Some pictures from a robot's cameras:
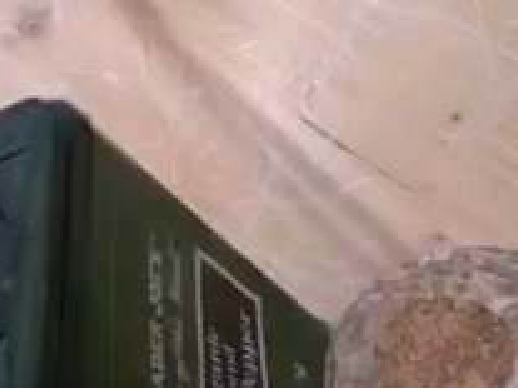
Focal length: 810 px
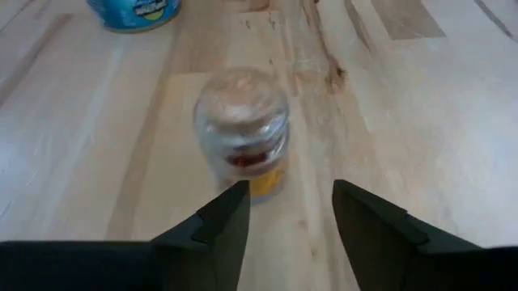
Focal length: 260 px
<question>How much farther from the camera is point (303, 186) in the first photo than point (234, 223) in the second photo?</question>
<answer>4.6 inches</answer>
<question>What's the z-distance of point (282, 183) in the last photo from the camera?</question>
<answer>roughly 5.5 inches</answer>
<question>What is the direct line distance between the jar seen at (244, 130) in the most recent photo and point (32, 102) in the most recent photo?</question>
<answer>roughly 7.4 inches</answer>
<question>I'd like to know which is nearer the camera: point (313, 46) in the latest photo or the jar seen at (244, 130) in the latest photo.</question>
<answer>the jar seen at (244, 130) in the latest photo</answer>
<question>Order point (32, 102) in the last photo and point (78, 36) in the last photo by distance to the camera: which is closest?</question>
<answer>point (32, 102) in the last photo</answer>
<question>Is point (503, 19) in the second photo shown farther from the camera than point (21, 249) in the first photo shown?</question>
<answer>yes</answer>
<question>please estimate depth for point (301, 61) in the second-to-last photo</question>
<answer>roughly 8.6 inches</answer>
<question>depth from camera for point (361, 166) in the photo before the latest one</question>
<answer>roughly 7.5 inches</answer>
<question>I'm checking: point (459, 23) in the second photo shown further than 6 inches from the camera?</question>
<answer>yes</answer>
